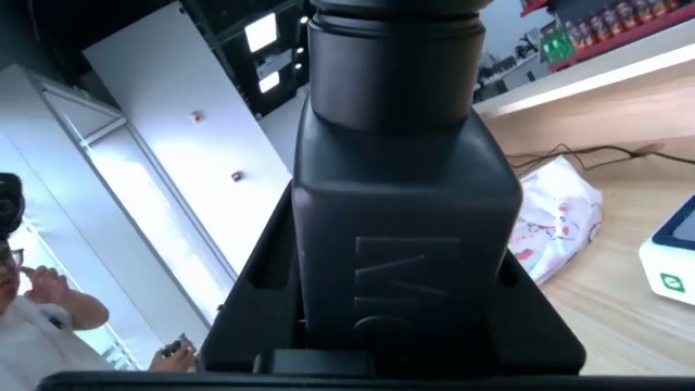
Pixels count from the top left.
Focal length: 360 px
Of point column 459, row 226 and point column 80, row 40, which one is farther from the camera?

Point column 80, row 40.

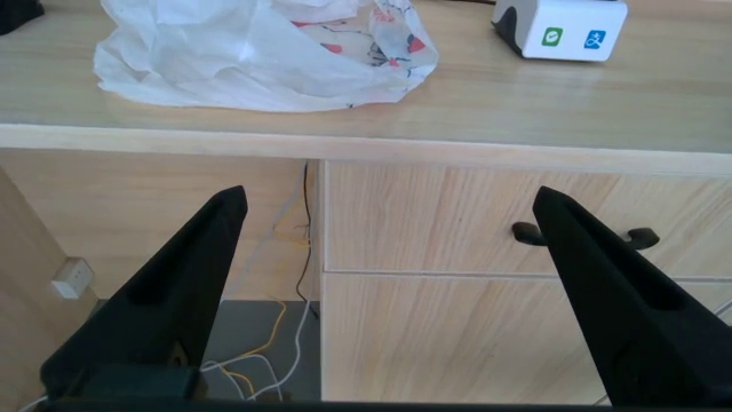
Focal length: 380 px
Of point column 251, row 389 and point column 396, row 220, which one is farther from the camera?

Point column 251, row 389.

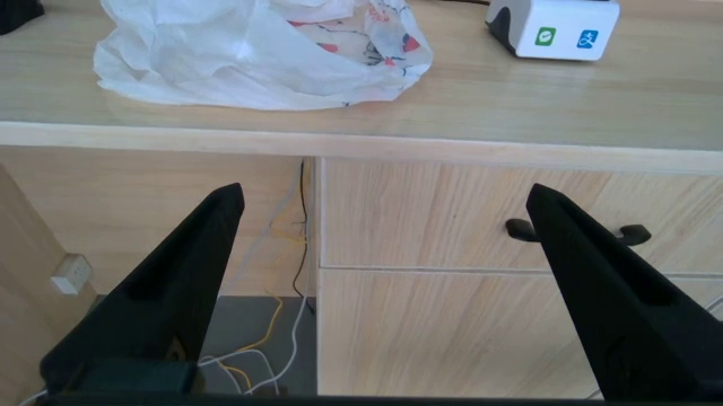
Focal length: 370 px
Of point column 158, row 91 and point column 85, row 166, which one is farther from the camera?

Point column 85, row 166.

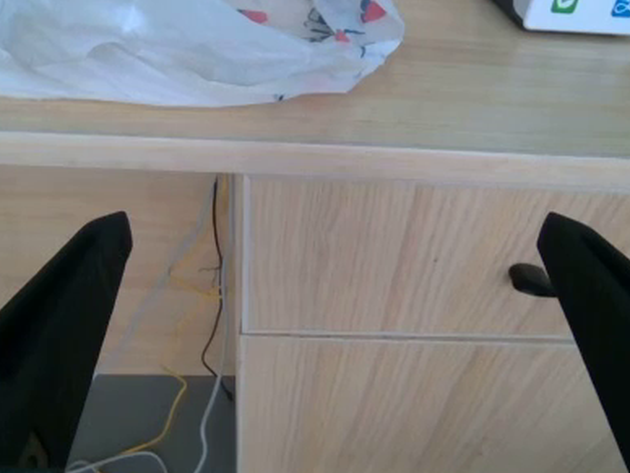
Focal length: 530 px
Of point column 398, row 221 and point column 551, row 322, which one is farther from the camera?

Point column 551, row 322.

